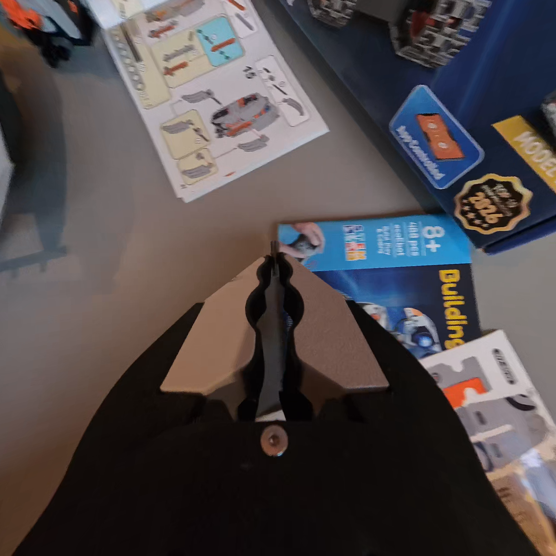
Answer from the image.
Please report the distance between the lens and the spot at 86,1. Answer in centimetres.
about 20 centimetres

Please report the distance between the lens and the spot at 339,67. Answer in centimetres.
about 16 centimetres

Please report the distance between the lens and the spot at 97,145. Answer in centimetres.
about 19 centimetres

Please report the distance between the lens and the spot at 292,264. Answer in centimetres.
about 12 centimetres

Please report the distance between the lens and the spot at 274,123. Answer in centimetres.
about 18 centimetres

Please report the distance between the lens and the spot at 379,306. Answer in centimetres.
about 15 centimetres

